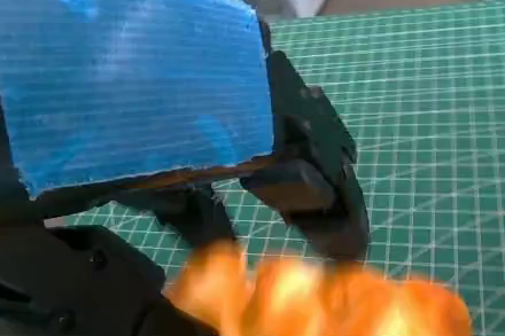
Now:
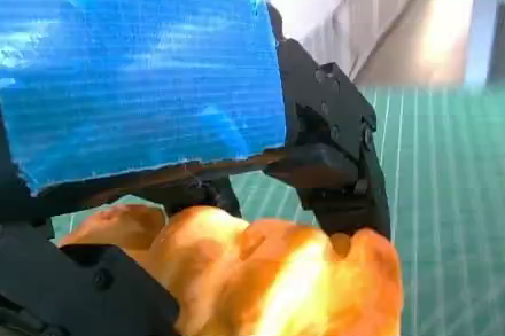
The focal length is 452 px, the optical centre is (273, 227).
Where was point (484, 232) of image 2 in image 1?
out of view
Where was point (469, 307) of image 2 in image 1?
out of view
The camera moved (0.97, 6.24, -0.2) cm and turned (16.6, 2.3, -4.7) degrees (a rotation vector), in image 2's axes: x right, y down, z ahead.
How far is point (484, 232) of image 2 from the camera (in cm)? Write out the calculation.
Same point in image 1: out of view, so can't triangulate
Depth ≈ 21.4 cm
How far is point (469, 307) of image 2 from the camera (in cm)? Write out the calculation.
Same point in image 1: out of view, so can't triangulate
Depth ≈ 17.8 cm
